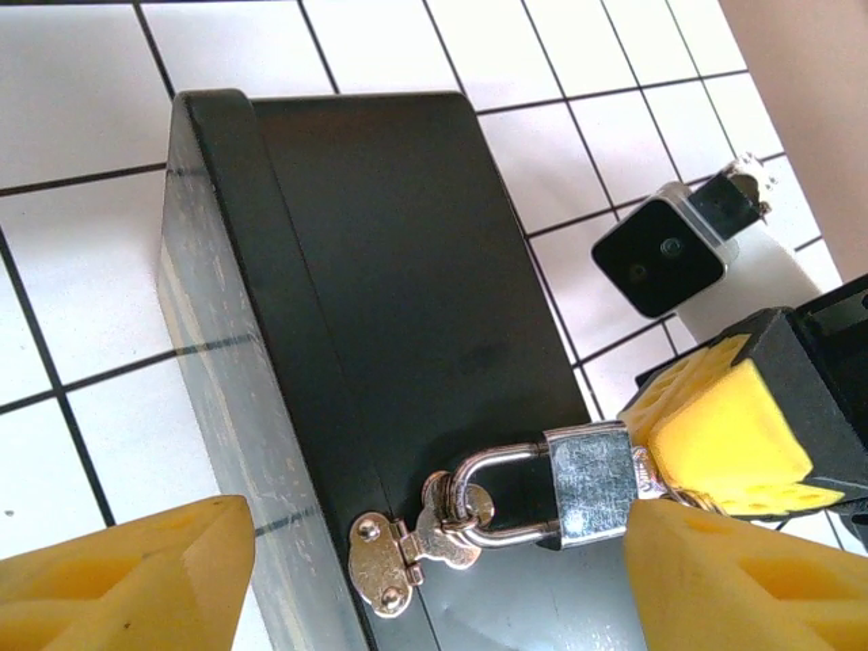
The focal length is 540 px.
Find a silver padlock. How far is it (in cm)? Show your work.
Pixel: (598, 471)
Edges: (538, 443), (562, 546)
Apparent size = sqrt((562 - 538)^2 + (546 - 443)^2) = 106 px
Real size ≈ 2.5 cm
Depth = focal length * real size / apparent size = 540 * 2.5 / 106 = 12.7 cm
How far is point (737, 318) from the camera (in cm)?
20.9
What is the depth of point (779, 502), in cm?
15.4
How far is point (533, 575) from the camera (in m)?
0.139
